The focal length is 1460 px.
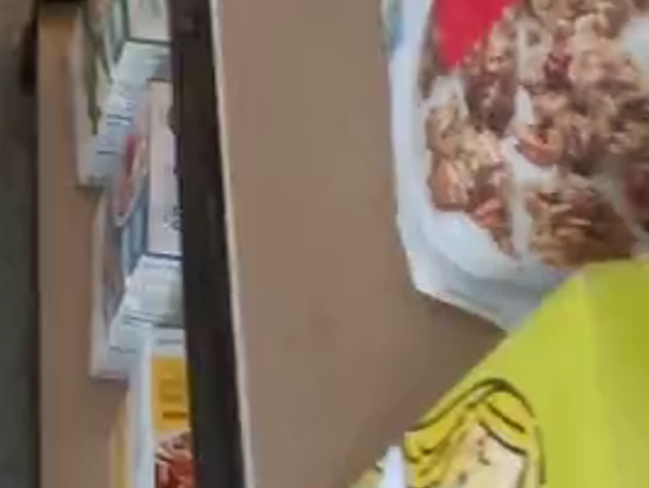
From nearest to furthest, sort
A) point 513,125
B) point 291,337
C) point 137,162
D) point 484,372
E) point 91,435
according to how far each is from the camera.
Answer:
point 484,372, point 513,125, point 291,337, point 137,162, point 91,435

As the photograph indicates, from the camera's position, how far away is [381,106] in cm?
41.4

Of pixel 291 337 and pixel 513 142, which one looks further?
pixel 291 337

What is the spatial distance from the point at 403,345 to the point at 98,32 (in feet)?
2.234

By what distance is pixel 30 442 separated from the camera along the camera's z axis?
1.098 metres

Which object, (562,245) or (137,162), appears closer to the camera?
(562,245)

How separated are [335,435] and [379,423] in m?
0.012

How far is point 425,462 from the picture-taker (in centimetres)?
27.3

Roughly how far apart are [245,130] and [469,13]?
74mm

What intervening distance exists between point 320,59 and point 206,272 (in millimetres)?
68

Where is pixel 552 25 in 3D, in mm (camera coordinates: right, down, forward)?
(50, -48, 329)

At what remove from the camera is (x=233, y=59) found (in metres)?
0.410

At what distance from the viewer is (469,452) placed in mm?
253

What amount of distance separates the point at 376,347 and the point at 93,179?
0.756m

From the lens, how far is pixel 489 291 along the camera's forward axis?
371 millimetres

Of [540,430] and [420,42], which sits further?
[420,42]

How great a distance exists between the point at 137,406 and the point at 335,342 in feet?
1.680

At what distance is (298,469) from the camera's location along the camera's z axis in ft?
1.179

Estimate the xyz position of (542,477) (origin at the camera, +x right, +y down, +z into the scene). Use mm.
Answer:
(33, 35, 224)

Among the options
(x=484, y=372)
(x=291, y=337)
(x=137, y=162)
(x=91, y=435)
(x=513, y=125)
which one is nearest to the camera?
(x=484, y=372)

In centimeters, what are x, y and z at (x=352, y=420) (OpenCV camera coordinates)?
(0.7, 4.4, 36.9)

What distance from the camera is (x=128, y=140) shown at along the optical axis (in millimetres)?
998

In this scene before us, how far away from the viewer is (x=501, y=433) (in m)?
0.241
